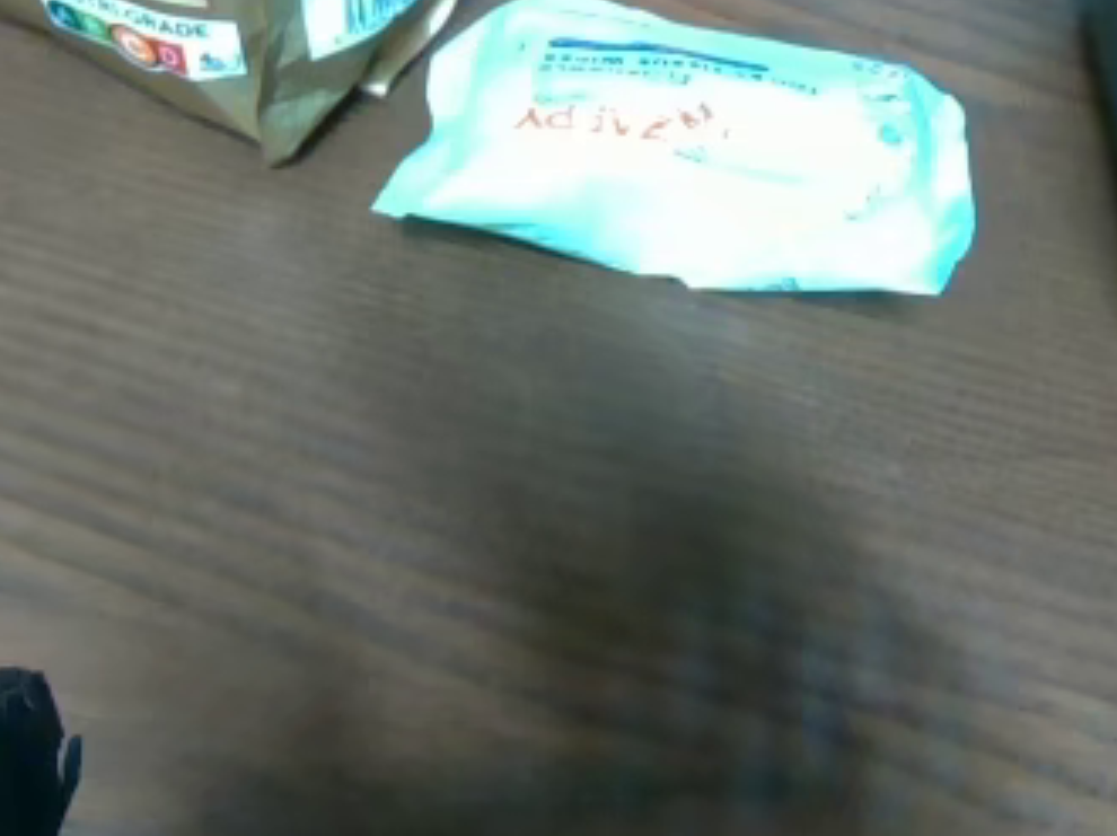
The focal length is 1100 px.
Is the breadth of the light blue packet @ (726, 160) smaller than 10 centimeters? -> yes
